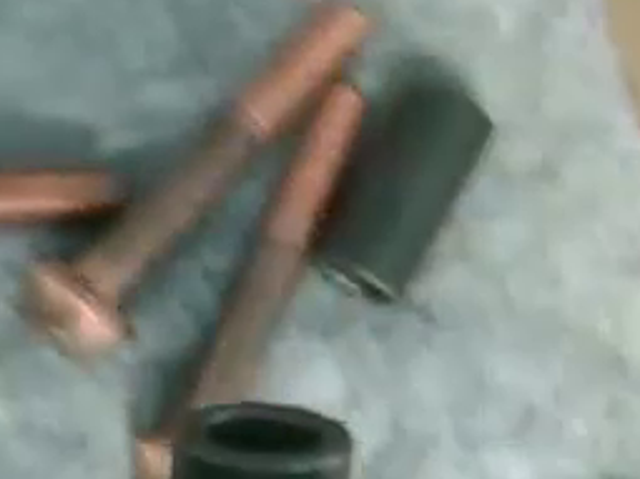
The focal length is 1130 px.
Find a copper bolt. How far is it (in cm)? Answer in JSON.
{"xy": [71, 299], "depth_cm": 17.3}
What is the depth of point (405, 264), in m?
0.18
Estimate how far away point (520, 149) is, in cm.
20.5
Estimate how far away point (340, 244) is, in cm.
18.2
